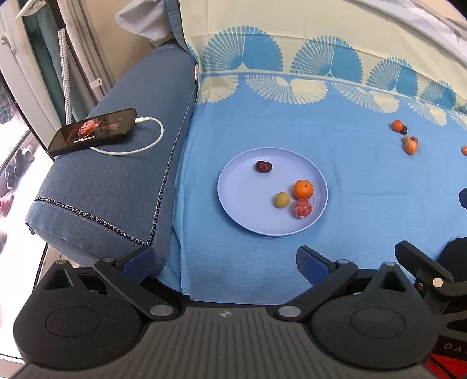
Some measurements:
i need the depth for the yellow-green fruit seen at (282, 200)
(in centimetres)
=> 36.6 cm
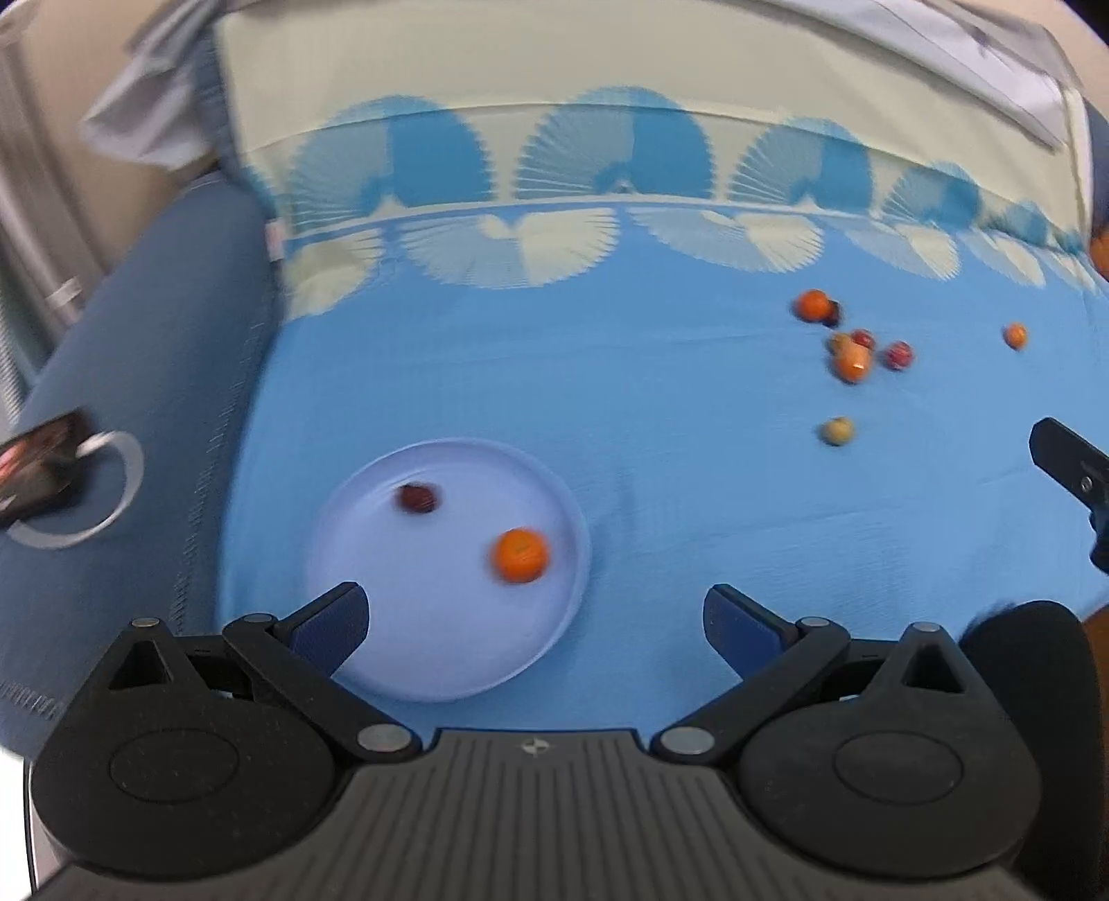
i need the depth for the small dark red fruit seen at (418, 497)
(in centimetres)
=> 37.9 cm
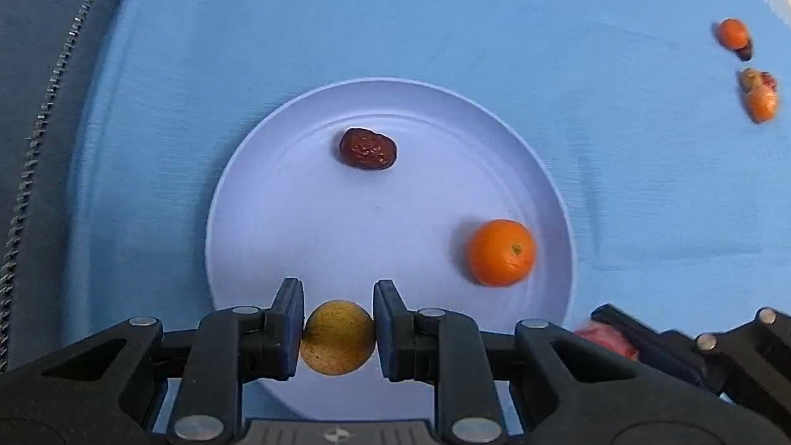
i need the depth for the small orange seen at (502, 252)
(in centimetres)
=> 23.2 cm
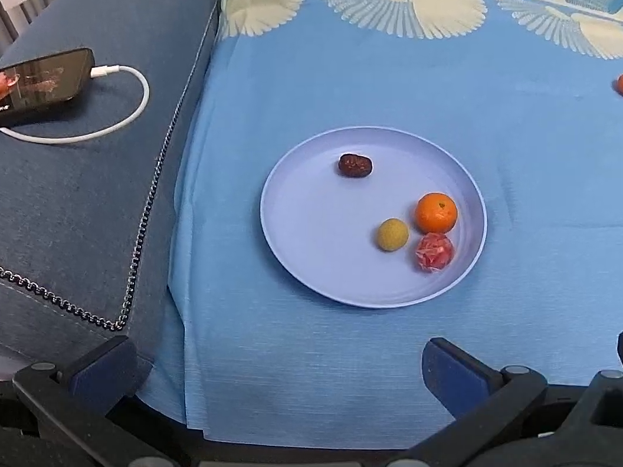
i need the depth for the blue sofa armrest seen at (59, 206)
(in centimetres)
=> 26.8 cm
